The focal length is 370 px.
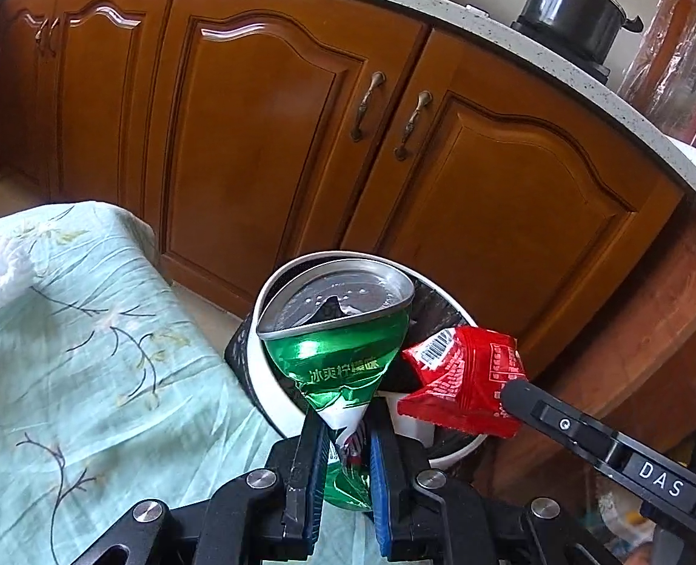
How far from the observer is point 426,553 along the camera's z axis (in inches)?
2.42

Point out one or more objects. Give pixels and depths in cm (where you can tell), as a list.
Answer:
- wrapper (461, 379): 19.1 cm
- trash bin (264, 400): 22.0 cm
- black pot (571, 6)

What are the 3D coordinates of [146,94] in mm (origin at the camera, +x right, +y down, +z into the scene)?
(-391, -379, 592)

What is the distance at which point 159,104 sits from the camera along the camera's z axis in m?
0.598

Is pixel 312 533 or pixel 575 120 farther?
pixel 575 120

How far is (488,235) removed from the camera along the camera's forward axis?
548mm

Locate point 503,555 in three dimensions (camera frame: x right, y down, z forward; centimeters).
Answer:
(3.3, 5.6, 5.8)

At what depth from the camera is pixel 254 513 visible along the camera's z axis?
6.5cm

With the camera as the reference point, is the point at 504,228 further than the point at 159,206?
No

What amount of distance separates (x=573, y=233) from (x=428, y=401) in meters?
0.450

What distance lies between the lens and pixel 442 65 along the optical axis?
43.8 centimetres

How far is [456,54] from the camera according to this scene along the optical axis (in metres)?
0.424

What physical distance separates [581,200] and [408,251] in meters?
0.294

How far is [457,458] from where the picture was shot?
0.691 feet

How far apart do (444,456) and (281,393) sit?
0.358ft

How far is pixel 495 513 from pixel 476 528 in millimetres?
11

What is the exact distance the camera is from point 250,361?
0.238 meters

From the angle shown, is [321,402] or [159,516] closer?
[159,516]
